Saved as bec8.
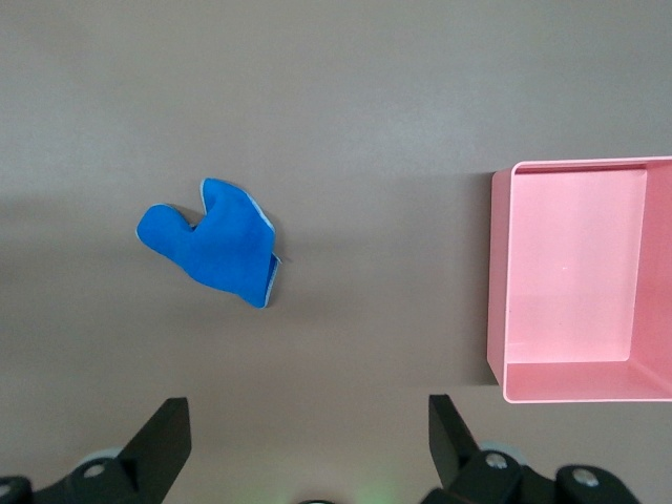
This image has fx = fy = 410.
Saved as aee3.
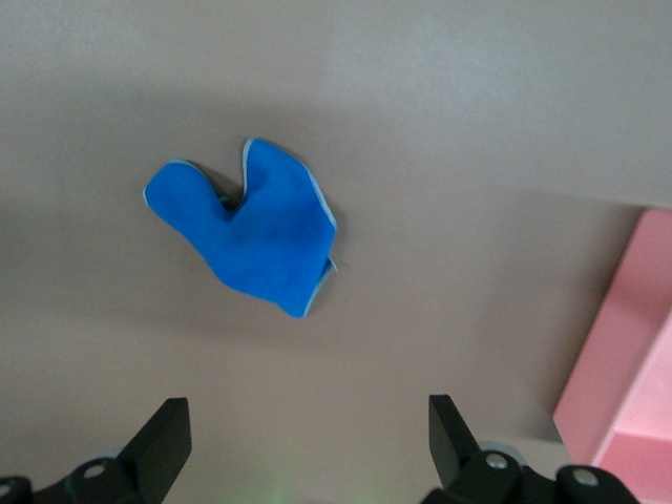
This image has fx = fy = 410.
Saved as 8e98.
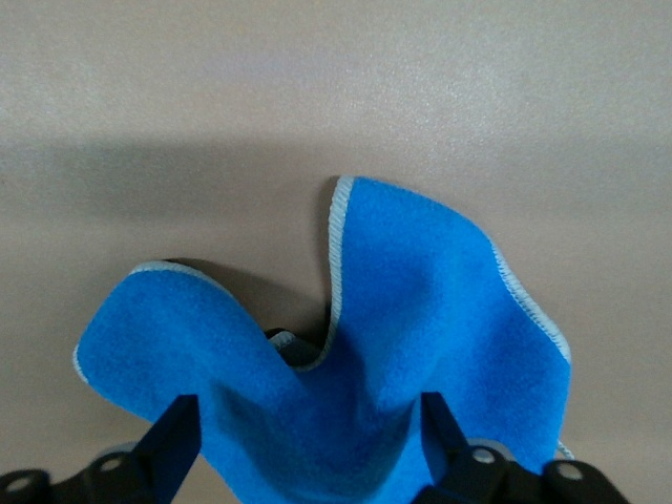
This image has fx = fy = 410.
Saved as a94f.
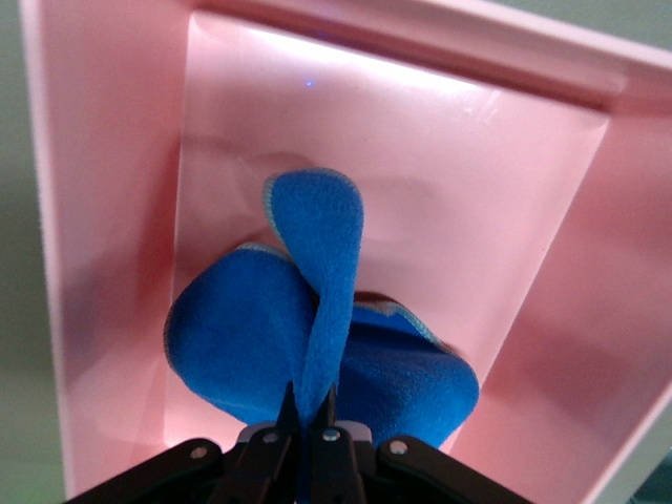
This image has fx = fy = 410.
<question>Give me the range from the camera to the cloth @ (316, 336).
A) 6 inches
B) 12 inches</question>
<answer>A</answer>
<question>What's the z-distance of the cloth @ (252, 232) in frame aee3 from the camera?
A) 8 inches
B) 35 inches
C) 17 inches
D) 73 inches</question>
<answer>C</answer>
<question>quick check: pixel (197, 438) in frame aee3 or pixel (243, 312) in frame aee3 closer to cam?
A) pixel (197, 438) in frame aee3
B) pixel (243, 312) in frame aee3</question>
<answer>B</answer>
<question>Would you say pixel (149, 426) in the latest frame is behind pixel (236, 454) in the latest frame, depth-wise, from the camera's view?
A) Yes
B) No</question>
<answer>A</answer>
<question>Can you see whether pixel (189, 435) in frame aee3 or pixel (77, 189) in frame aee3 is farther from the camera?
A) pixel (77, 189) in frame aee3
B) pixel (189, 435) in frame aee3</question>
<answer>A</answer>
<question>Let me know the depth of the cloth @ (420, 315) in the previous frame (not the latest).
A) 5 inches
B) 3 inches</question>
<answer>A</answer>
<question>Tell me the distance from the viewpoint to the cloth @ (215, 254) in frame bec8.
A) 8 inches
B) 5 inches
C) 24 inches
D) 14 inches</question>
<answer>C</answer>
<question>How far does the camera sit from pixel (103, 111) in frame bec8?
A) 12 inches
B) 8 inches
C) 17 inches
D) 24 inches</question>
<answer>D</answer>
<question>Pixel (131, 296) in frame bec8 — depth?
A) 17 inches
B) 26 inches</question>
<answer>B</answer>
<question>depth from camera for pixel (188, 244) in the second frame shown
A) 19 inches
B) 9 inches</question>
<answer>A</answer>
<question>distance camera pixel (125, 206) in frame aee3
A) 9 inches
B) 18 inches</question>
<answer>B</answer>
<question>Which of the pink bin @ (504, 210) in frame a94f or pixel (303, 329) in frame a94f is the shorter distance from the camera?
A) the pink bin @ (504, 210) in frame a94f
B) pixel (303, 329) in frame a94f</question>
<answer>B</answer>
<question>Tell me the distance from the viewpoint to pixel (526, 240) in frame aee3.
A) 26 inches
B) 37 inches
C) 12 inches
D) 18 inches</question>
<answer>D</answer>
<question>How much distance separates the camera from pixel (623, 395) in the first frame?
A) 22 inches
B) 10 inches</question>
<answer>A</answer>
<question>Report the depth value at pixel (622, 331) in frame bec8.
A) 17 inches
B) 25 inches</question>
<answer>B</answer>
